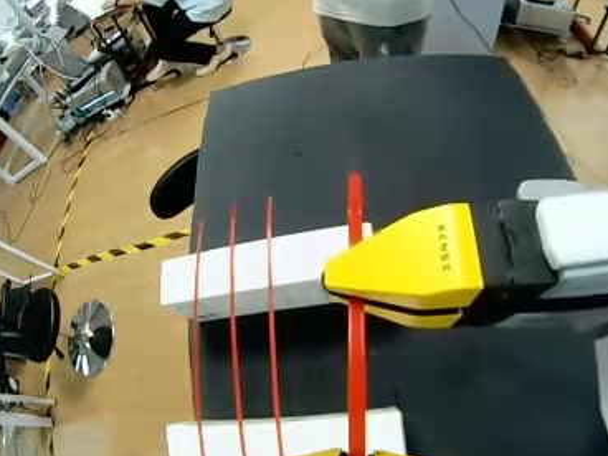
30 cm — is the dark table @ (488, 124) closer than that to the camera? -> No.
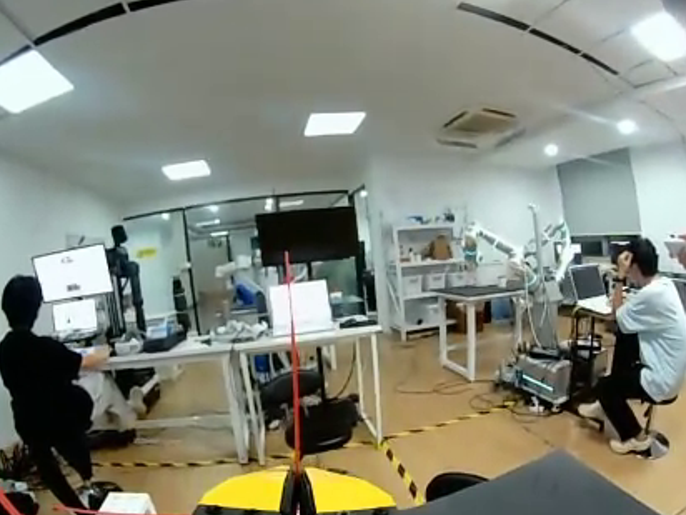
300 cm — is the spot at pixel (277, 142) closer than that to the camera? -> No.
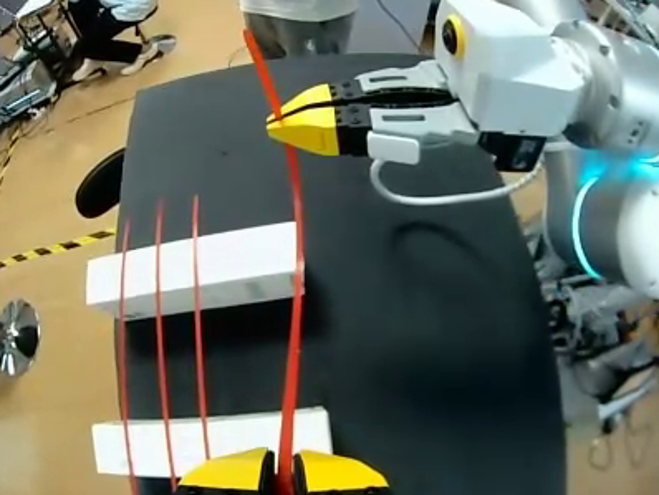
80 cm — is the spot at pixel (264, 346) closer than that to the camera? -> Yes.
